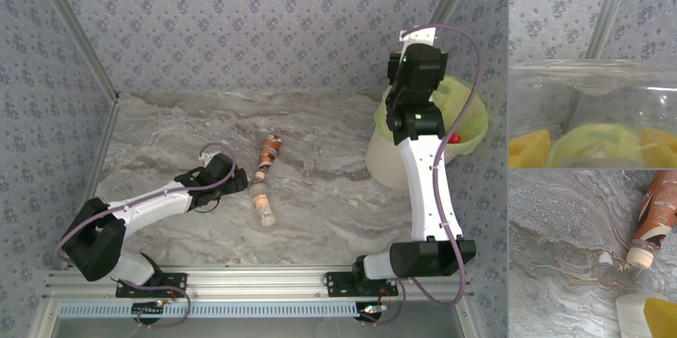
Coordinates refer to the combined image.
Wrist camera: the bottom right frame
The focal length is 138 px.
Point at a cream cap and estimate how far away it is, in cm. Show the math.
Location: (640, 257)
Edges: (628, 252), (651, 262)
Size in pixels = sqrt((651 - 628)^2 + (262 - 252)^2) = 25 px
True size ≈ 3.1 cm
Depth = focal length * true size / size in pixels = 138 * 3.1 / 25 = 17.1 cm
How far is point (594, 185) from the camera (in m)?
0.20
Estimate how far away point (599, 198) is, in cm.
20.3
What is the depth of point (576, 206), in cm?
19.1
